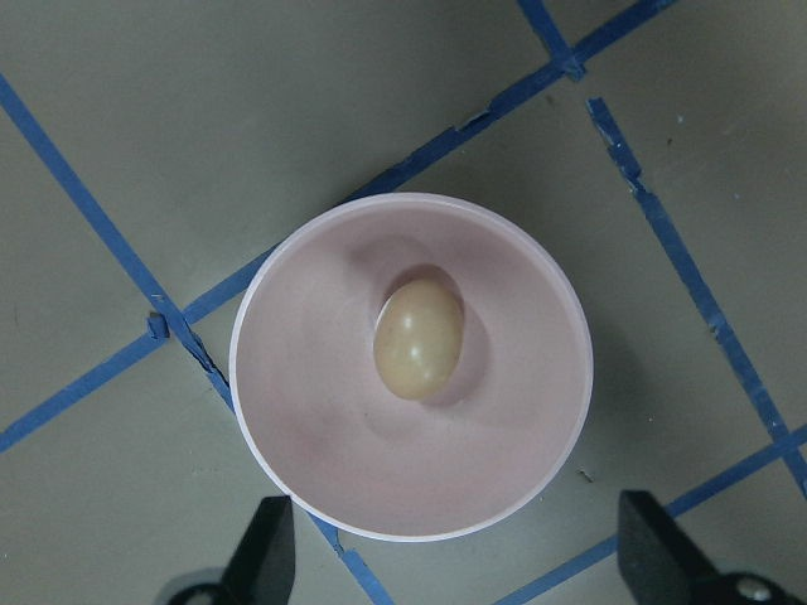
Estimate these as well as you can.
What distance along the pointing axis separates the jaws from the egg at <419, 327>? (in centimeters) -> 10.9 cm
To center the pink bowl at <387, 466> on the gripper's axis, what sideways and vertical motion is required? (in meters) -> Left 0.022 m, then down 0.035 m
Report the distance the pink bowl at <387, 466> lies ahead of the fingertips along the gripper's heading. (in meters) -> 0.121 m
